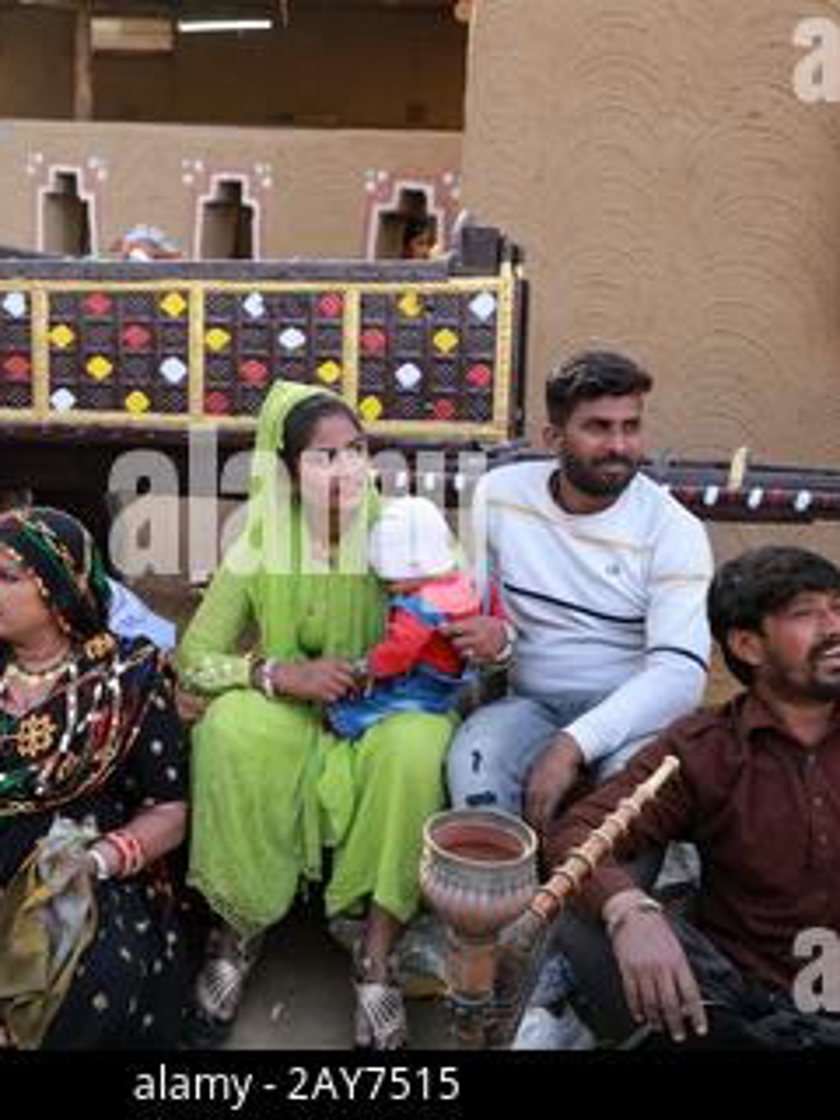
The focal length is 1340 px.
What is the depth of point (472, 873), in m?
2.477
